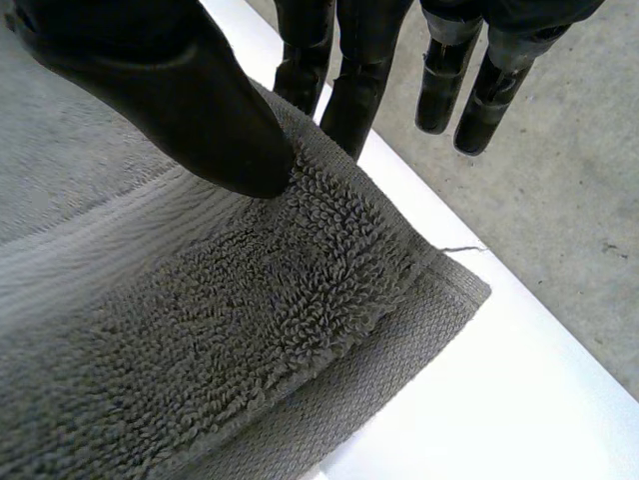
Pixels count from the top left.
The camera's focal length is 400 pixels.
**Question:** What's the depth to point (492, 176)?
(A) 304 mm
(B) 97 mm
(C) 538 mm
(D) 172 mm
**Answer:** (C)

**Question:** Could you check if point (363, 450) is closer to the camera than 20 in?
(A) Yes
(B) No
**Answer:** (A)

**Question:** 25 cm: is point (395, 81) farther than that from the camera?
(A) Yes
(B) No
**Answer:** (A)

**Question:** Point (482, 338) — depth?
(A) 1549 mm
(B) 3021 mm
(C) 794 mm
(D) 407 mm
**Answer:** (D)

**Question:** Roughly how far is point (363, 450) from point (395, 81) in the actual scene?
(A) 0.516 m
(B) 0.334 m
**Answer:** (A)

